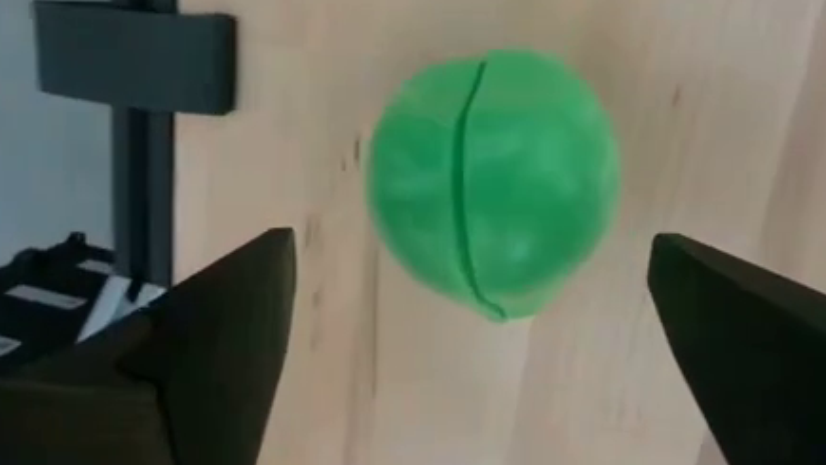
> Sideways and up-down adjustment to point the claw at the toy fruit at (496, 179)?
4 millimetres to the right and 17 millimetres up
